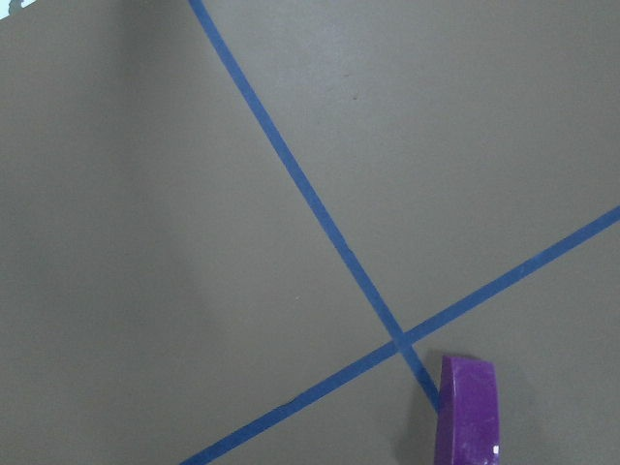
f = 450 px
Give me the depth of the point at column 238, row 449. Give it in cm. Roughly is fine. Spell it out.
thirty-three centimetres
Let me know the depth of the point at column 240, row 259. Give it in cm. Roughly is fine. Spell it out.
thirty-five centimetres
Quick one: depth of the point at column 162, row 152 (cm)? Roughly is fine. Spell it out.
thirty-seven centimetres
Find the depth of the point at column 368, row 281. Give it in cm. Roughly is fine. Spell it out.
thirty-five centimetres
Could you estimate how far the point at column 32, row 28 is from the camera (cm)? Roughly is fine. Spell it out.
thirty-nine centimetres
What's the z-distance of the point at column 597, row 265 from the camera (cm)? Roughly is fine. Spell it out.
thirty-five centimetres
What is the distance between the camera and the point at column 42, row 246 (cm)? Roughly is fine. Spell it out.
thirty-six centimetres
